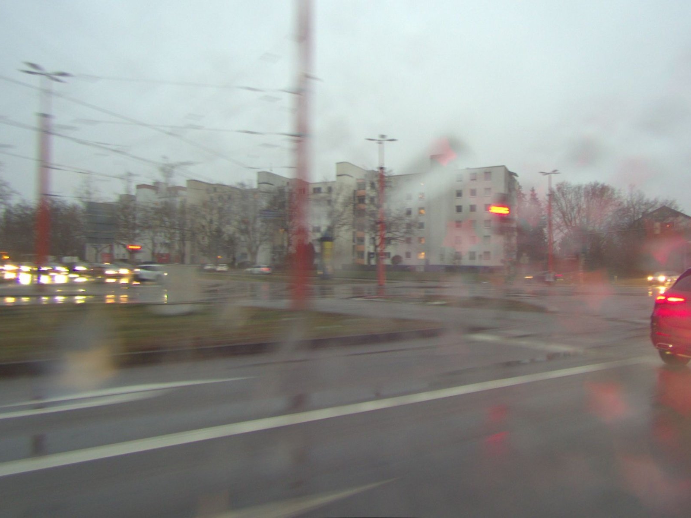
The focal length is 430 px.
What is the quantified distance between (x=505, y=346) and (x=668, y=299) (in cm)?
285

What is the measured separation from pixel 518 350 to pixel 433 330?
1.92 metres

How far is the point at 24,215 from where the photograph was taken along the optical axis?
255 ft

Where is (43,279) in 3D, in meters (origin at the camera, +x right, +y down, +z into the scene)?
(-17.86, 1.18, 26.56)

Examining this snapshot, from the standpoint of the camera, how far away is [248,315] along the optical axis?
11.4m

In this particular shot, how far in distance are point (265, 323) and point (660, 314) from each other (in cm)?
713

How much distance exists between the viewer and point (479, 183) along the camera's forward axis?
76.1 metres

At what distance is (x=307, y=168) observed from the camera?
528 inches

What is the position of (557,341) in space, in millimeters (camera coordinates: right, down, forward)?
(4151, 1552, 8040)

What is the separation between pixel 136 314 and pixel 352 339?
22.5 feet

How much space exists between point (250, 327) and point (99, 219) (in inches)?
1316

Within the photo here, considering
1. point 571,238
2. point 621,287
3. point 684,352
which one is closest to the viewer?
point 684,352

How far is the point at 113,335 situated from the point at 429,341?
5.68 meters

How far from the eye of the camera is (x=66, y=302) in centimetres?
1615

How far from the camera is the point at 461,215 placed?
77551mm

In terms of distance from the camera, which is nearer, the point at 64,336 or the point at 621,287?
the point at 621,287

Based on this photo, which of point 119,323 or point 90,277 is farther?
point 90,277

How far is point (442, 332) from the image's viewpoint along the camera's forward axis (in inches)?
352

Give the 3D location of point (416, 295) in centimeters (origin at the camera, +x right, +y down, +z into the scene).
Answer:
(322, 159, 1898)

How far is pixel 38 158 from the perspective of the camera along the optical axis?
86.5 ft

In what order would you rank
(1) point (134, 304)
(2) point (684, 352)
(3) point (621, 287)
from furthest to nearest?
1. (1) point (134, 304)
2. (3) point (621, 287)
3. (2) point (684, 352)

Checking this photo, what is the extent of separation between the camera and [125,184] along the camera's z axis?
5756 cm
